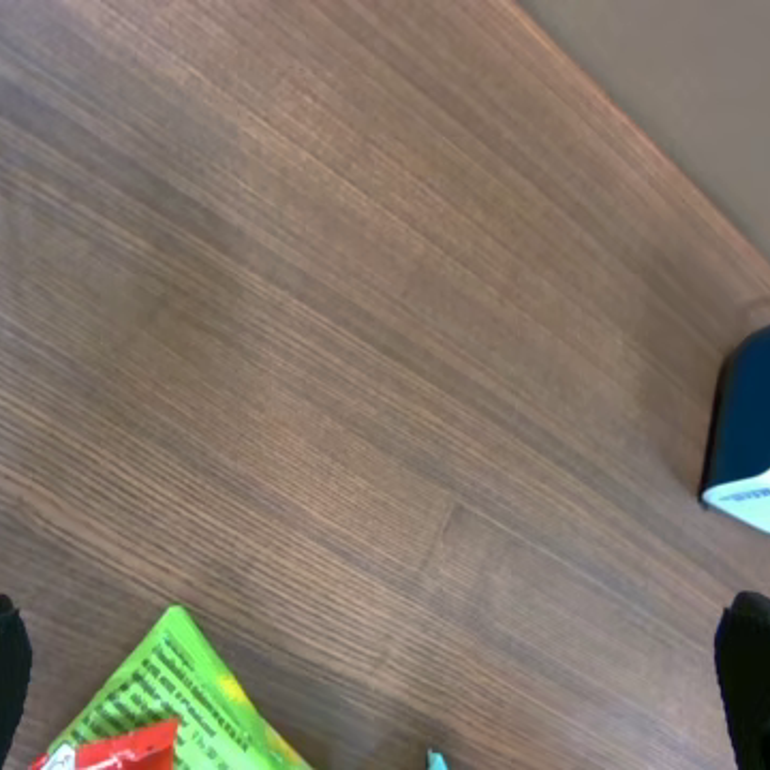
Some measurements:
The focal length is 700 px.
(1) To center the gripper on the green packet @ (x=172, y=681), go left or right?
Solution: left
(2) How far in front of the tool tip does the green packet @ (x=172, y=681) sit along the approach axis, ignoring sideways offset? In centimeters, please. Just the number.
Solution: 9.5
